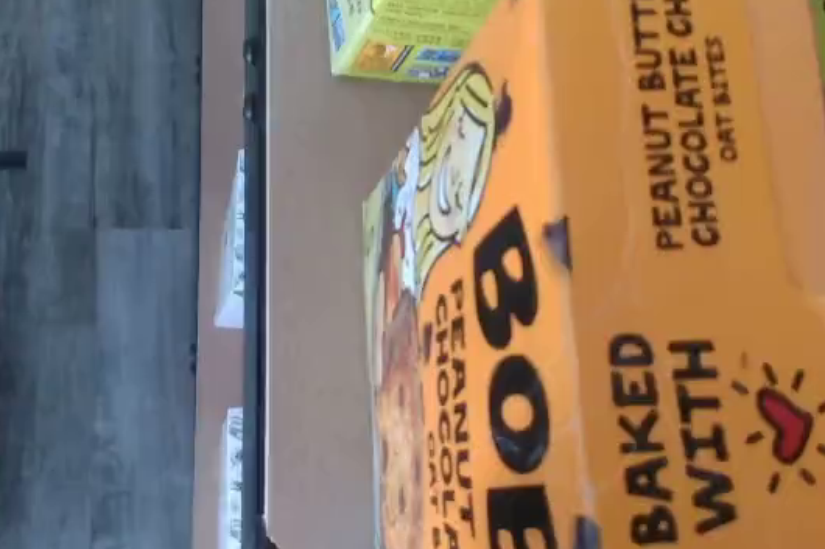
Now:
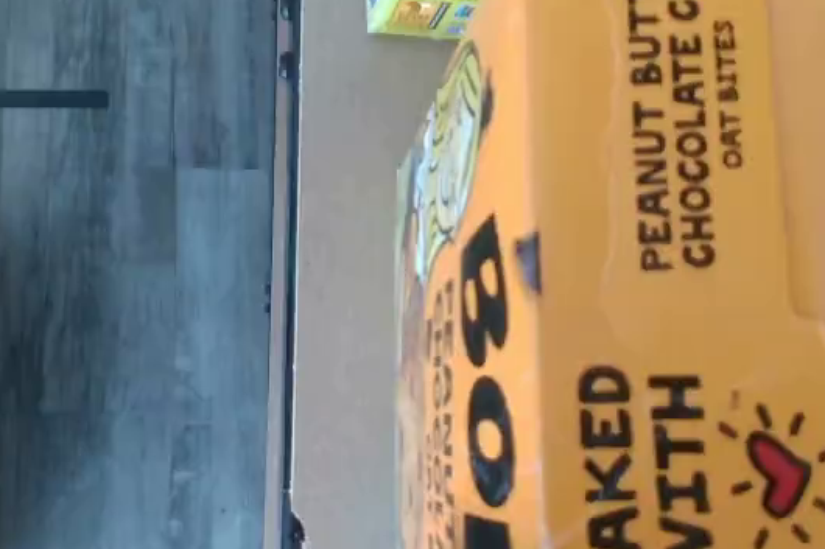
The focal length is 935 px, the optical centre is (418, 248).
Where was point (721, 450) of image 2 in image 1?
[735, 405]
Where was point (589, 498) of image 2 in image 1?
[624, 450]
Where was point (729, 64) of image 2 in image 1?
[720, 73]
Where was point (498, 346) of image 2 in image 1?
[526, 324]
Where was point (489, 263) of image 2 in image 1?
[513, 251]
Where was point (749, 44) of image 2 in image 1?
[735, 57]
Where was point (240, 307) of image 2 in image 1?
[164, 368]
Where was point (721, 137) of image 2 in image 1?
[718, 135]
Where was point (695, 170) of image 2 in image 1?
[697, 163]
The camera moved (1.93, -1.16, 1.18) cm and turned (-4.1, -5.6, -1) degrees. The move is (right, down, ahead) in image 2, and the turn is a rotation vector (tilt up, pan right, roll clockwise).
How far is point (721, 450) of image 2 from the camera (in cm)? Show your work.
Same point in image 1: (735, 405)
Lens distortion: small
With the camera's turn undone = (735, 405) rotated by (4.1, 5.6, 1) degrees = (835, 348)
Shift in x = 835 - 721 = 114 px
Pixels from centre = 835 - 418 = 417 px
Depth = (focal length × move right - pixels from centre × move ahead) / shift = (935 × 1.93 - 417 × 1.18) / 114 = (1804.55 - 492.06) / 114 = 1312.49 / 114 = 11.5 cm
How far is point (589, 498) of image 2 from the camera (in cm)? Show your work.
Same point in image 1: (624, 450)
Lens distortion: small
With the camera's turn undone = (624, 450) rotated by (4.1, 5.6, 1) degrees = (716, 390)
Shift in x = 716 - 589 = 127 px
Pixels from centre = 716 - 418 = 298 px
Depth = (focal length × move right - pixels from centre × move ahead) / shift = (935 × 1.93 - 298 × 1.18) / 127 = (1804.55 - 351.64) / 127 = 1452.91 / 127 = 11.4 cm
